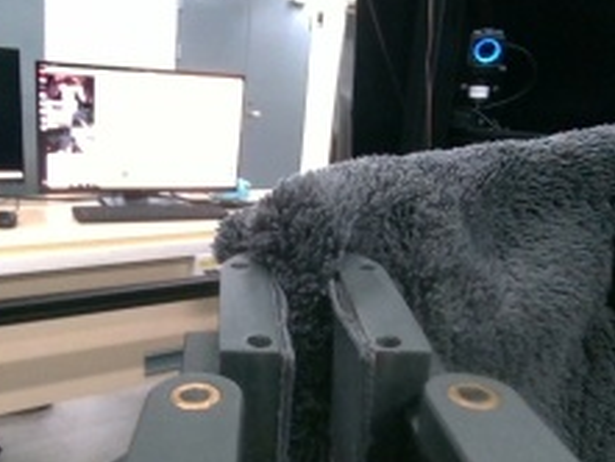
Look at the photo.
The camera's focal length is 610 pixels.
- line length point column 201, row 20 to the cloth at column 485, row 268: 4.7 m
- point column 15, row 140 camera range: 1.6 m
- spatial distance point column 123, row 385 to point column 243, row 368: 1.6 m
- 3D dist point column 388, row 93 to point column 29, row 388: 1.1 m
- point column 123, row 385 z-depth: 1.5 m
